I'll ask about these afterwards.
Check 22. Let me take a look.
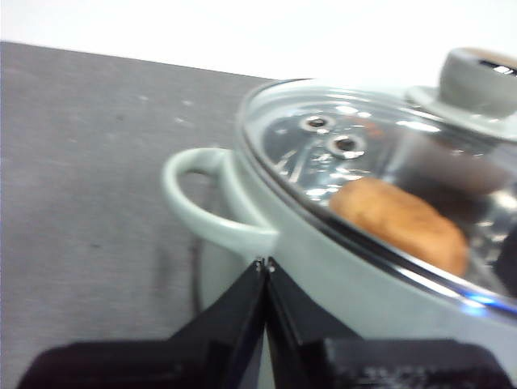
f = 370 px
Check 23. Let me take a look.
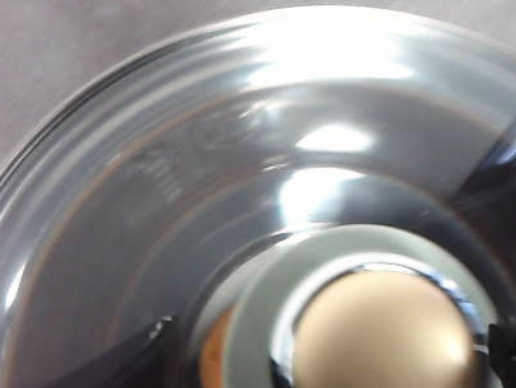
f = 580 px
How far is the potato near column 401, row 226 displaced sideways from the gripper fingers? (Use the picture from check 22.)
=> Right by 82 millimeters.
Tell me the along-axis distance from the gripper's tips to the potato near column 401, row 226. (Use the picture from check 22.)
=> ~83 millimeters.
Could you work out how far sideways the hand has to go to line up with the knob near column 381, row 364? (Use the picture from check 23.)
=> Right by 9 millimeters.
